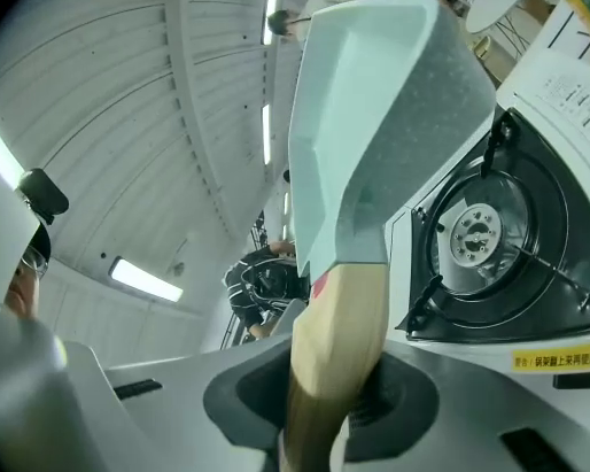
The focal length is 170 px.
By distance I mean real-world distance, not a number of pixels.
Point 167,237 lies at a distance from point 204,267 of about 1.42 meters.
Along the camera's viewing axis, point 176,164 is 2.11 meters out.
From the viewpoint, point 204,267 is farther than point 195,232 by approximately 0.59 meters.
